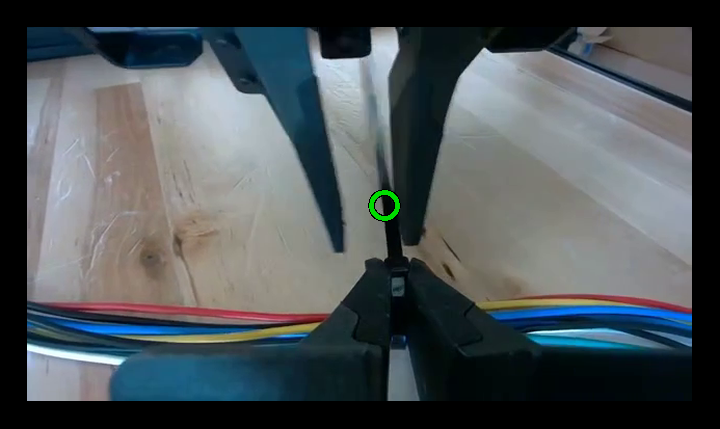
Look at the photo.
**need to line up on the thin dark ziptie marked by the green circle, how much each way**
left: 0.0 cm and up: 0.9 cm

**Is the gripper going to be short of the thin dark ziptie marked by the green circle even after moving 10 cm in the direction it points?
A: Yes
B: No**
B

